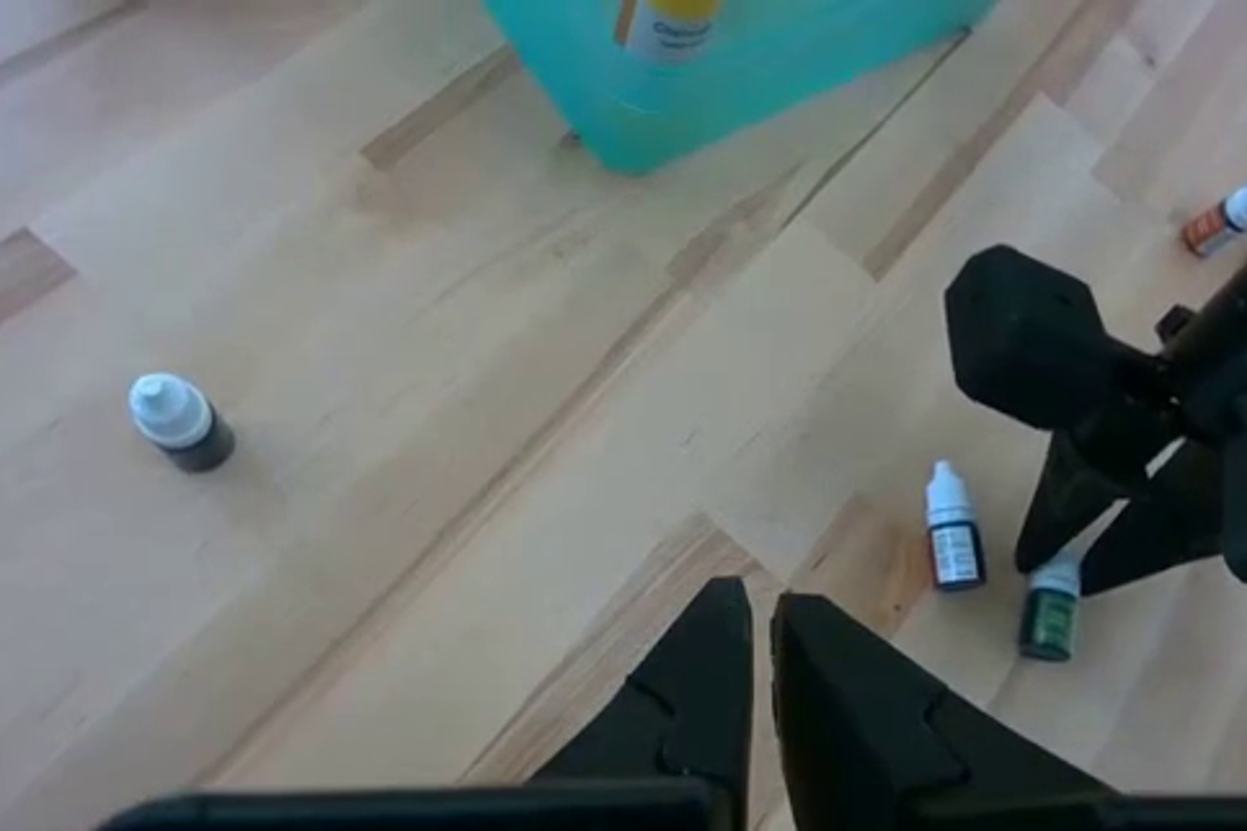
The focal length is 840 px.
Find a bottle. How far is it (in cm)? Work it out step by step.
Location: (174, 414)
Opposite edges: (157, 445), (204, 397)
Span in the image = √((204 − 157)² + (445 − 397)²) = 67 px
True span ≈ 1.8 cm
Depth = focal length × true span ÷ span in the image = 840 × 1.8 ÷ 67 = 22.6 cm
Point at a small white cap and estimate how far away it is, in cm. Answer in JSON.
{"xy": [1057, 579], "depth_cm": 30.9}
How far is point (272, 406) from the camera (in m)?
0.27
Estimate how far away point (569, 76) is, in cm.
30.7
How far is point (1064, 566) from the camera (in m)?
0.31
